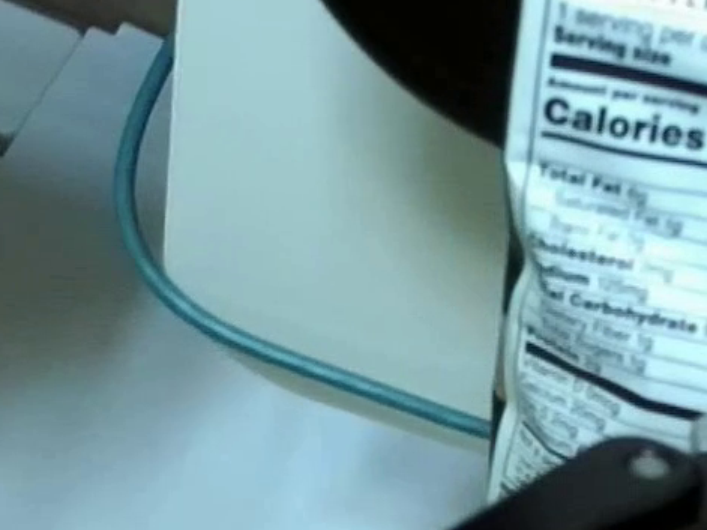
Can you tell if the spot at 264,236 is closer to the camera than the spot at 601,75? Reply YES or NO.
NO
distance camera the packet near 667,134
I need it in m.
About 0.148 m.
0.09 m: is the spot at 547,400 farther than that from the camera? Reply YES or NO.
YES
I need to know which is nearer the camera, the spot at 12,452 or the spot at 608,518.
The spot at 608,518, by the look of it.
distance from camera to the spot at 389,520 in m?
Maybe 1.121 m.
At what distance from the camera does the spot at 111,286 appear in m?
The depth is 1.210 m.
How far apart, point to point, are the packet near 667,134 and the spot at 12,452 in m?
It's about 1.039 m.
